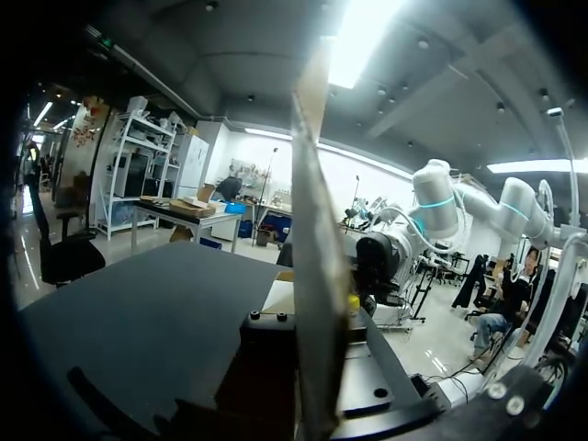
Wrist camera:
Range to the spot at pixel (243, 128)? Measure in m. The spot at pixel (243, 128) is at a depth of 4.22 meters.
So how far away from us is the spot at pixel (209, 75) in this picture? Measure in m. The camera is separated from the spot at pixel (209, 75) by 2.69 meters.
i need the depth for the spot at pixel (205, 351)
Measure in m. The distance between the lens and the spot at pixel (205, 351) is 0.23 meters.
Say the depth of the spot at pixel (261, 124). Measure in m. The depth of the spot at pixel (261, 124) is 4.13 meters.
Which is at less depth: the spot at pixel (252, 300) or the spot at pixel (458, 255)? Of the spot at pixel (252, 300) and the spot at pixel (458, 255), the one in front from the camera's view is the spot at pixel (252, 300).
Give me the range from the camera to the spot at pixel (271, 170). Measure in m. The spot at pixel (271, 170) lies at roughly 4.68 meters from the camera.
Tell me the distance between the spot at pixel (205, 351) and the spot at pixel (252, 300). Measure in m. In the real scene, the spot at pixel (205, 351) and the spot at pixel (252, 300) are separated by 0.20 meters, point to point.
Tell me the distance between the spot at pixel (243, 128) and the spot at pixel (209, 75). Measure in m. The 3D distance between the spot at pixel (243, 128) and the spot at pixel (209, 75) comes to 1.71 meters.
